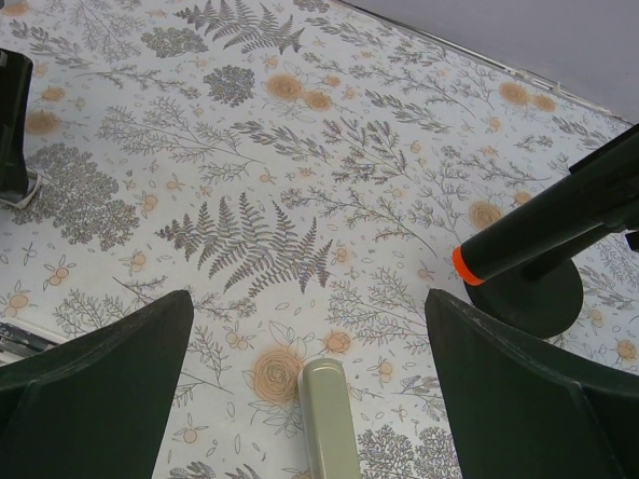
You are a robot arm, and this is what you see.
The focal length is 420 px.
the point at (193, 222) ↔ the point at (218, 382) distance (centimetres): 14.3
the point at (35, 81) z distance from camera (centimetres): 42.6
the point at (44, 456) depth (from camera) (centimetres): 6.7
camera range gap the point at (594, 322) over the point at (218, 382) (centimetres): 7.9
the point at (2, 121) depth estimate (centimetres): 28.3
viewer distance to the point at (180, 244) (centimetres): 37.0
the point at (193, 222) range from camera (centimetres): 38.2
